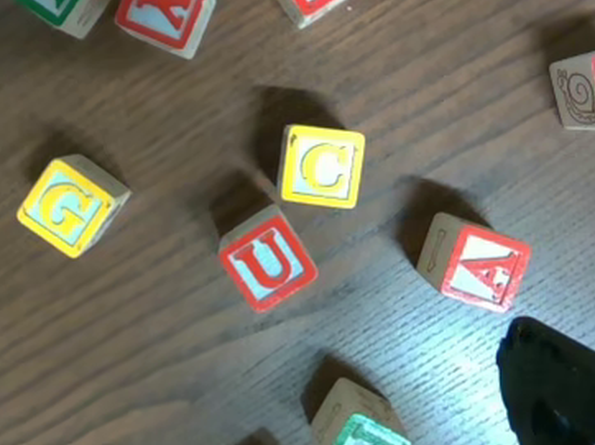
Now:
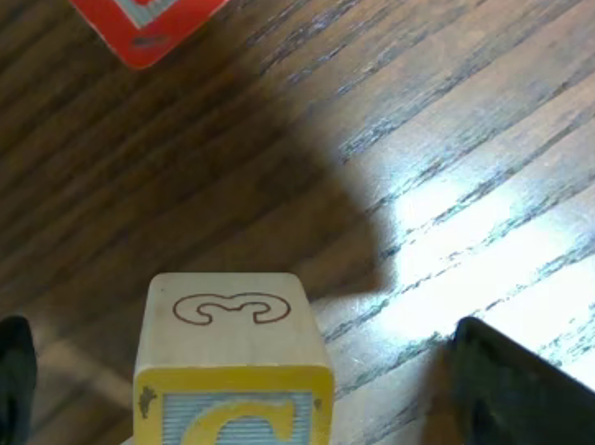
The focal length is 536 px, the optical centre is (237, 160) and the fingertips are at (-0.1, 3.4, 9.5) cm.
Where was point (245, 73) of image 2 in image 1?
[335, 39]
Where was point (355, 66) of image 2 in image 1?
[381, 41]
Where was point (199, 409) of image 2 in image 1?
[312, 147]
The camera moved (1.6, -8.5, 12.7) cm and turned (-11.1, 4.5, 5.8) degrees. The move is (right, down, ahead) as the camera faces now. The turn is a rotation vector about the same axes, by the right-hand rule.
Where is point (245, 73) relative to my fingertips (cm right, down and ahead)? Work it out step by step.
In image 1: (335, 39)
Lens distortion: small
With the camera's turn undone = (335, 39) rotated by (11.1, -4.5, -5.8) degrees = (278, -82)
Shift in y = -82 − 73 = -155 px
Pixels from centre = -82 − 160 = -242 px
Depth = (focal length × move down − pixels from centre × move ahead) ÷ shift = (536 × (-8.5) − (-242) × 12.7) ÷ (-155) = (-4556 − (-3073.4)) ÷ (-155) = -1482.6 ÷ (-155) = 9.6 cm
Right of the camera = (x − centre x) × depth ÷ focal length = (245 − 237) × 9.6 ÷ 536 = 0.1 cm
Down from the camera = (y − centre y) × depth ÷ focal length = (73 − 160) × 9.6 ÷ 536 = -1.6 cm
From the fingertips = (right, down, depth) − fingertips = (0.1, -1.6, 9.6) − (-0.1, 3.4, 9.5) = (0.2, -5.0, 0.1) cm
Between the fingers? no
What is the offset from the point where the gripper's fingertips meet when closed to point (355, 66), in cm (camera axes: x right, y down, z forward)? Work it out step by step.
In image 1: (381, 41)
Lens distortion: small
With the camera's turn undone = (381, 41) rotated by (11.1, -4.5, -5.8) degrees = (326, -84)
Shift in y = -84 − 66 = -150 px
Pixels from centre = -84 − 160 = -244 px
Depth = (focal length × move down − pixels from centre × move ahead) ÷ shift = (536 × (-8.5) − (-244) × 12.7) ÷ (-150) = (-4556 − (-3098.8)) ÷ (-150) = -1457.2 ÷ (-150) = 9.7 cm
Right of the camera = (x − centre x) × depth ÷ focal length = (355 − 237) × 9.7 ÷ 536 = 2.1 cm
Down from the camera = (y − centre y) × depth ÷ focal length = (66 − 160) × 9.7 ÷ 536 = -1.7 cm
From the fingertips = (right, down, depth) − fingertips = (2.1, -1.7, 9.7) − (-0.1, 3.4, 9.5) = (2.2, -5.1, 0.2) cm
Between the fingers? no
